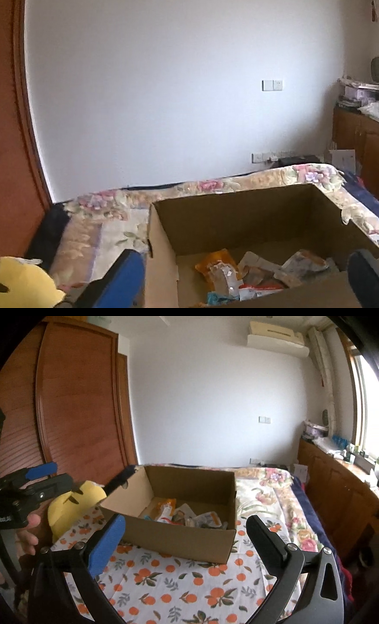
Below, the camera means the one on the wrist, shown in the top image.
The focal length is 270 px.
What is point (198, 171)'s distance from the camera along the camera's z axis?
2.184 meters

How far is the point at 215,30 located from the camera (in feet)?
6.014

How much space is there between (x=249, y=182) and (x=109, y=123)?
1.230 metres

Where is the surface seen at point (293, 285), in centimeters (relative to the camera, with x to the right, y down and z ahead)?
(14.8, 19.6, 33.9)

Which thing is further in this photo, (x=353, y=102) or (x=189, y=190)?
(x=353, y=102)

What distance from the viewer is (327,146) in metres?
2.173

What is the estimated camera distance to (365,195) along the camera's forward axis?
106.2cm

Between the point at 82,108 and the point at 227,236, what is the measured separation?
1.803 m

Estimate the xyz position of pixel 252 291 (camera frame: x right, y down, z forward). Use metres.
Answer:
(0.084, 0.196, 0.333)

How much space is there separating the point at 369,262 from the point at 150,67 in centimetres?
197.8

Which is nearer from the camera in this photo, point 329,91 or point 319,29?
point 319,29

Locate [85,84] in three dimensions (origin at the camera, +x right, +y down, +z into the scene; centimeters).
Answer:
(-81.7, -53.5, 189.3)

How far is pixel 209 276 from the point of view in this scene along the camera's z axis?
1.368 feet

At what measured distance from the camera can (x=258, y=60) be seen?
6.311 feet

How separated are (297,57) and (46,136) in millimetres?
2145

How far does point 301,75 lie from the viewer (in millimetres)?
1970

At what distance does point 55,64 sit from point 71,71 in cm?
16.1

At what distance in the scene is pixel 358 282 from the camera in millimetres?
84

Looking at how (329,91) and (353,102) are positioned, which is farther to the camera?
(329,91)

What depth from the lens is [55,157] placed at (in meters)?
2.048

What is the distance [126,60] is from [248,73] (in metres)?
0.933
